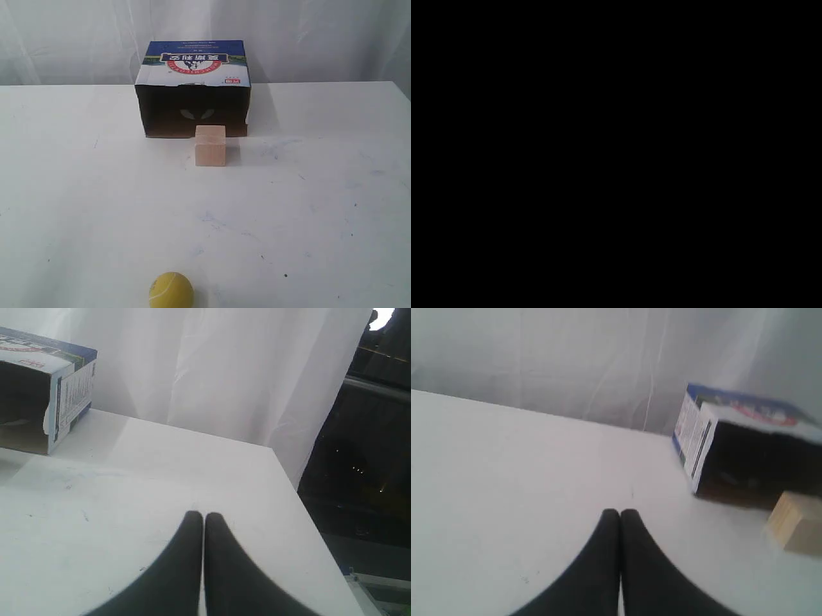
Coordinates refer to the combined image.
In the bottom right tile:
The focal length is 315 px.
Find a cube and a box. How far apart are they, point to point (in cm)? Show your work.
Cube: pixel (796, 523), depth ≈ 44.6 cm
Box: pixel (744, 446), depth ≈ 48.9 cm
Offset in the image plane ≈ 12.1 cm
Depth offset = 48.9 − 44.6 = 4.3 cm
Total distance = √(offset in the image plane² + depth offset²) = √(12.1² + 4.3²) = 12.8 cm
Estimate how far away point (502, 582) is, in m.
0.303
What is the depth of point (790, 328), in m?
0.664
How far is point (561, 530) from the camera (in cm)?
38.5
